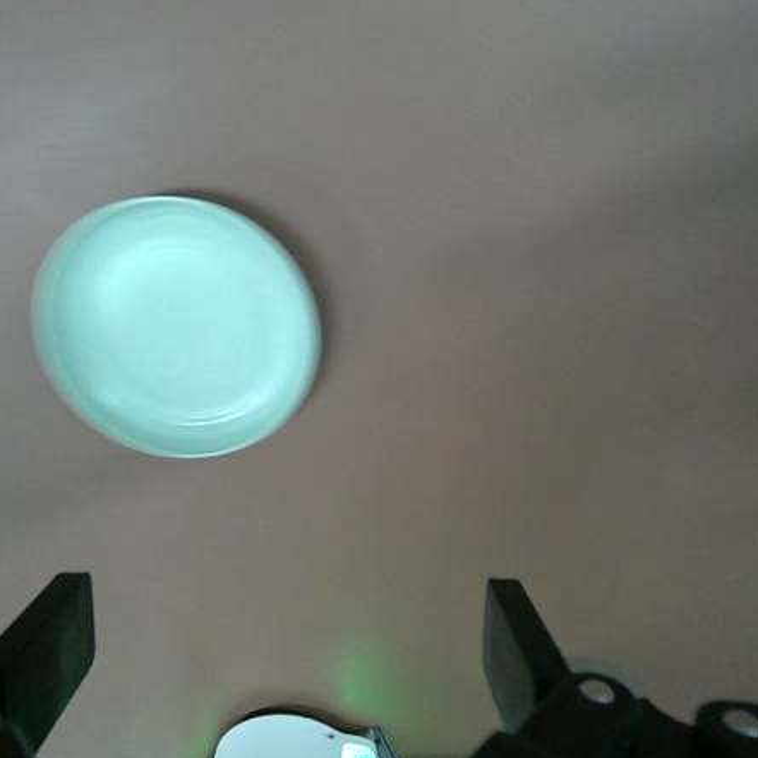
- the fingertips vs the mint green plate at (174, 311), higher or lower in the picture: Lower.
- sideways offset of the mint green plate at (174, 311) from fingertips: Left: 0.108 m.
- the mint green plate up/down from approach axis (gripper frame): Up: 0.070 m.
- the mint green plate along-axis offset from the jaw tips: 0.335 m.
